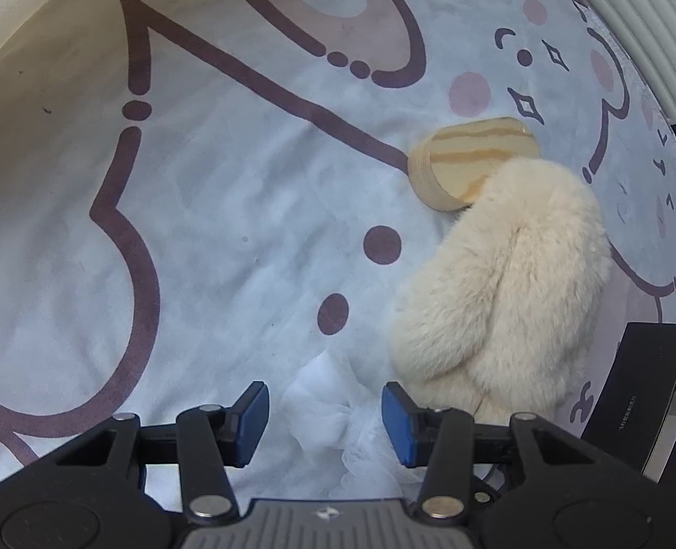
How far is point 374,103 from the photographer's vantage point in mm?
209

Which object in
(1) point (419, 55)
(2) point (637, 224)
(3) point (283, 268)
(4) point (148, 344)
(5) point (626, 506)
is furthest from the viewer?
(2) point (637, 224)

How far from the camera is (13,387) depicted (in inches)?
5.38

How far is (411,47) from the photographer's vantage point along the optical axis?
8.78 inches

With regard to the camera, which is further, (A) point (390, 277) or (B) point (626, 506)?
(A) point (390, 277)

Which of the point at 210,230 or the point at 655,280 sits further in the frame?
the point at 655,280

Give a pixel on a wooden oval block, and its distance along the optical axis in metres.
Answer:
[465,161], 0.199 metres

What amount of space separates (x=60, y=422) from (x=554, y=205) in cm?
25.4

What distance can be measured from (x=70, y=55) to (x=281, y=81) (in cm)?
12.4

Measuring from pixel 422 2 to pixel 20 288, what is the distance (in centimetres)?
30.6

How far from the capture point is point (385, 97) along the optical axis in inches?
8.34

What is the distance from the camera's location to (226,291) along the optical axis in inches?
6.94

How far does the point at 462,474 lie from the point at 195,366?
5.33 inches

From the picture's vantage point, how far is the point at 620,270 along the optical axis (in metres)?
0.290

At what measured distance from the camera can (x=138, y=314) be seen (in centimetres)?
16.2

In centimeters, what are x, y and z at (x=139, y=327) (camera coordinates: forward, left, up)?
(16.2, 9.0, -2.3)

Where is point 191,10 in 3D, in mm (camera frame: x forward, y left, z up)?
(180, 83, 155)

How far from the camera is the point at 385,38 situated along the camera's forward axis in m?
0.217

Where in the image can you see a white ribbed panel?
(644, 5)
